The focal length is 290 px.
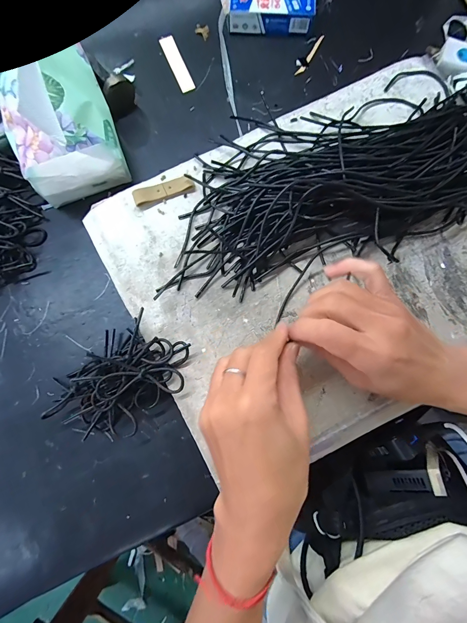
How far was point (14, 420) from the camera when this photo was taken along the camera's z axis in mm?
274

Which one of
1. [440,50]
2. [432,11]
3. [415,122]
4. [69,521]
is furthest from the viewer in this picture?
[432,11]

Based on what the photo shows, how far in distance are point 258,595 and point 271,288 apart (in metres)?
0.216

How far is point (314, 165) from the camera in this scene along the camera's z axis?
0.264 meters

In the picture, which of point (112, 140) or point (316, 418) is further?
point (112, 140)

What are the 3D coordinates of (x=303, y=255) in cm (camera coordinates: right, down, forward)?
(6.8, -5.4, 28.1)

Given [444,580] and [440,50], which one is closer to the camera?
[444,580]

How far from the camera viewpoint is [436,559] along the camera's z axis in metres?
0.224

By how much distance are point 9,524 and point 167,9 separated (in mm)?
596

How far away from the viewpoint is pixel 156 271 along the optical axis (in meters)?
0.279

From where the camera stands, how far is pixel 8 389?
0.928 feet

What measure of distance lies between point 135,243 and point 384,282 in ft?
0.733

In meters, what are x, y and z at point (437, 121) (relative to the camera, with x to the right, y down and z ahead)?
(0.196, -0.182, 0.280)

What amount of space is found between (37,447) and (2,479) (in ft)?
0.123

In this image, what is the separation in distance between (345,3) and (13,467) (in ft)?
2.156

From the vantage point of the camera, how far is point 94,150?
27.2 centimetres

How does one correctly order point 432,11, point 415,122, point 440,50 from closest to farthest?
point 415,122
point 440,50
point 432,11

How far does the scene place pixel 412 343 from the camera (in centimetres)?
19.1

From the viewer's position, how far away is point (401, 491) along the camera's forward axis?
29.3 cm

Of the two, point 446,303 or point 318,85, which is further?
point 318,85

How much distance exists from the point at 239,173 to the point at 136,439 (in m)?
0.271

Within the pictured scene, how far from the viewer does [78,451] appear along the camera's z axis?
0.886 feet

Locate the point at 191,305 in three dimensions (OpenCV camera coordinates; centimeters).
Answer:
(-4.0, -0.6, 27.3)
